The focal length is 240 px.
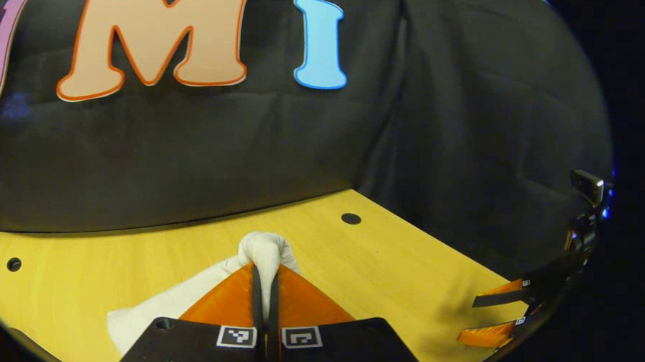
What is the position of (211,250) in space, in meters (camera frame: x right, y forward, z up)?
(-0.211, 0.399, -0.162)

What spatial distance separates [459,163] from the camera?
76.1 cm

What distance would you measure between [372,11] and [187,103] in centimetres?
65.7

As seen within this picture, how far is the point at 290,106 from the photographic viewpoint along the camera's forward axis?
48.8cm

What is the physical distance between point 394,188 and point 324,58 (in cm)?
63.7

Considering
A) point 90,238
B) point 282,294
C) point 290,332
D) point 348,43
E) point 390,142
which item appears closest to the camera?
point 290,332

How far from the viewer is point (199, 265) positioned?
35.2 centimetres

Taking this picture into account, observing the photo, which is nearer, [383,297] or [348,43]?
[383,297]

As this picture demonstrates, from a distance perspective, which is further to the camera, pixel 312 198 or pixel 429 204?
pixel 429 204

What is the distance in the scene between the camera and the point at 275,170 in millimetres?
540

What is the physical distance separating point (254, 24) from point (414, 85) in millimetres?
639

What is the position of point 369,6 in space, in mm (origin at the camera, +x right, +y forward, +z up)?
(197, 526, 616)

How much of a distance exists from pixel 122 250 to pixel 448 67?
1.137 metres

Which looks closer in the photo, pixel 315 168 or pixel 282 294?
pixel 282 294

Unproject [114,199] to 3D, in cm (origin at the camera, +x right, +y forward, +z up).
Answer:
(-39.6, 31.3, -5.1)

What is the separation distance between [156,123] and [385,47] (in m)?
0.702

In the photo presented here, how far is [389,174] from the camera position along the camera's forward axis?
0.881m

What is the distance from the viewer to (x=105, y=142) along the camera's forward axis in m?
0.257

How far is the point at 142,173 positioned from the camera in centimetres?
33.4

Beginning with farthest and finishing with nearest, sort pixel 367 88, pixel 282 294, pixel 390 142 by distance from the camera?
pixel 390 142 > pixel 367 88 > pixel 282 294

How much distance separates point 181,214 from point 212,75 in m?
0.339

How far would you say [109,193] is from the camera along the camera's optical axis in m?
0.300

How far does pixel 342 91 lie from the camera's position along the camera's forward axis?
1.895 feet
